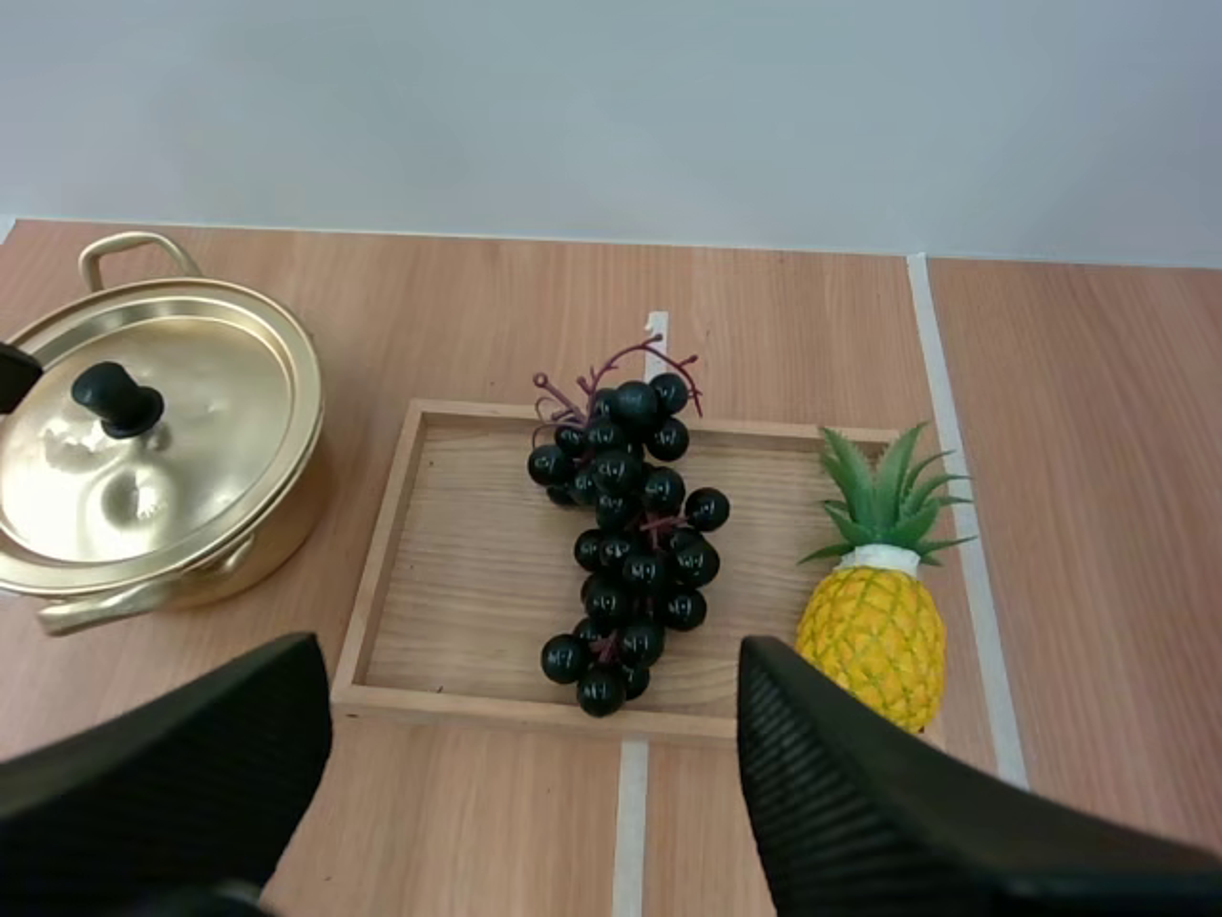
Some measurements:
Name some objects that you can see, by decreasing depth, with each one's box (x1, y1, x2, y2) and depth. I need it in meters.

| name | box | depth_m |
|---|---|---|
| wooden tray | [332, 401, 836, 741] | 0.364 |
| gold metal pot | [0, 233, 330, 634] | 0.323 |
| black grape bunch | [527, 336, 729, 716] | 0.318 |
| yellow toy pineapple | [796, 424, 968, 732] | 0.288 |

